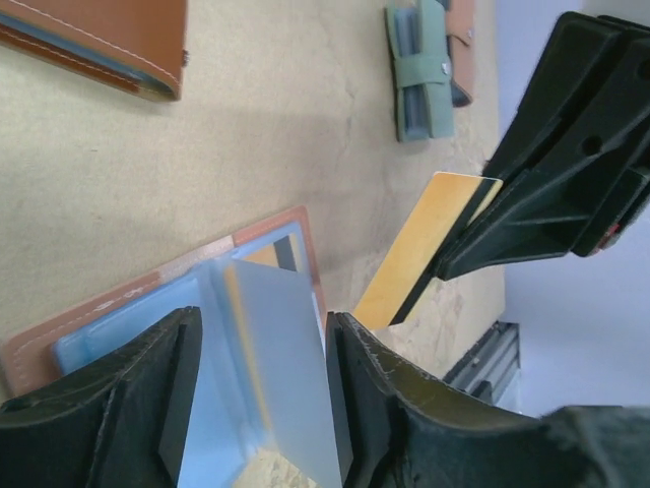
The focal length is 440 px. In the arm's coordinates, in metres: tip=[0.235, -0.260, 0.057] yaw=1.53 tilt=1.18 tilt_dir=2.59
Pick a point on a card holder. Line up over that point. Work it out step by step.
Card holder: at (113, 40)
Where the gripper would land: (172, 312)
Gap right in the picture ≈ -0.045 m
Gap up in the picture ≈ 0.087 m
Picture right, in the arm's axes = (cos(yaw), sin(yaw)) = (cos(1.53), sin(1.53)) = (0.041, 0.999)
Picture up, in the arm's axes = (-sin(yaw), cos(yaw)) = (-0.999, 0.041)
Move = gap right × picture right + gap up × picture up = -0.045 × (0.041, 0.999) + 0.087 × (-0.999, 0.041) = (-0.089, -0.041) m
Target = tip + move = (0.235, -0.260) + (-0.089, -0.041) = (0.146, -0.301) m
Length of the move = √((-0.089)² + (-0.041)²) = 0.098 m
Lined up before the move (within 0.02 m)? 0.098 ≥ 0.02, so no
